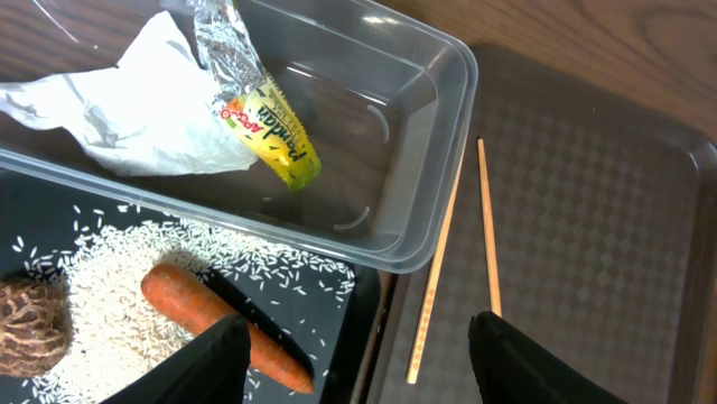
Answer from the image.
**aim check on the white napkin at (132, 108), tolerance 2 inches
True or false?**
False.

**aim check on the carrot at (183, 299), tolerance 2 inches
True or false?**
False.

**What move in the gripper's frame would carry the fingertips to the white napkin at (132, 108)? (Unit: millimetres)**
Left 150 millimetres / up 24 millimetres / forward 169 millimetres.

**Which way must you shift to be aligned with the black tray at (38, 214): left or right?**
Left.

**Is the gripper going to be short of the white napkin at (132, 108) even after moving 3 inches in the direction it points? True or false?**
True.

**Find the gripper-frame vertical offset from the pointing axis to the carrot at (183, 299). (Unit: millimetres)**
Down 79 millimetres.

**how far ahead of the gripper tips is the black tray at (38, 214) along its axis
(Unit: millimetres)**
134 millimetres.

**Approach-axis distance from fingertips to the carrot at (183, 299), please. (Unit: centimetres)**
10.3 centimetres.

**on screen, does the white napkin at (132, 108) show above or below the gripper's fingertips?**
Above.

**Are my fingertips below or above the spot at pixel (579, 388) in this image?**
Above.

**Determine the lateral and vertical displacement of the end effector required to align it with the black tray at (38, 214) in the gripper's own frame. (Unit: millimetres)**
Left 208 millimetres / down 37 millimetres.

